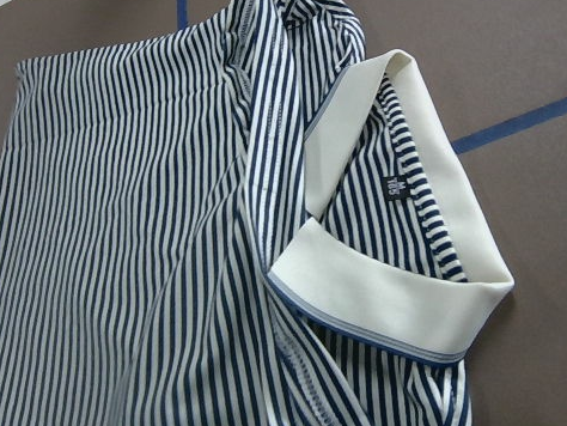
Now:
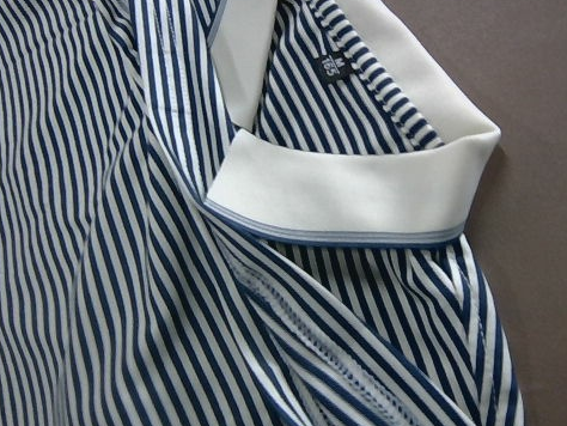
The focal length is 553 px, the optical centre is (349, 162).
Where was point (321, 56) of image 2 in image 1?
[388, 176]
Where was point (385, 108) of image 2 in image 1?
[428, 235]
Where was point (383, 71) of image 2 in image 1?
[434, 203]
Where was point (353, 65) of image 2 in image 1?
[411, 190]
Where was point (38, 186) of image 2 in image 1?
[147, 215]
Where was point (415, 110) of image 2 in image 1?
[451, 244]
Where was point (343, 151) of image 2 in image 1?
[386, 259]
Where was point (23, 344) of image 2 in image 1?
[103, 341]
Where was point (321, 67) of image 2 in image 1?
[386, 185]
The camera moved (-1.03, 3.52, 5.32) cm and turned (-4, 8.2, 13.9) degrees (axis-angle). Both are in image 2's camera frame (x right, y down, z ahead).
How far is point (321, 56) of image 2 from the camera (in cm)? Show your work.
Match in image 1: (388, 176)
Lens distortion: small
With the camera's turn undone = (388, 176) rotated by (4, -8.2, -13.9) degrees = (307, 137)
Shift in y = 137 - 56 = 81 px
Pixels from centre = 137 - 162 = -25 px
Depth = (focal length * move down - pixels from centre * move ahead) / shift = (553 * 3.52 - (-25) * 5.32) / 81 = (1946.56 - (-133)) / 81 = 2079.56 / 81 = 25.7 cm
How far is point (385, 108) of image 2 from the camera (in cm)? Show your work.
Match in image 1: (428, 235)
Lens distortion: small
With the camera's turn undone = (428, 235) rotated by (4, -8.2, -13.9) degrees = (359, 184)
Shift in y = 184 - 108 = 76 px
Pixels from centre = 184 - 162 = 22 px
Depth = (focal length * move down - pixels from centre * move ahead) / shift = (553 * 3.52 - 22 * 5.32) / 76 = (1946.56 - 117.04) / 76 = 1829.52 / 76 = 24.1 cm
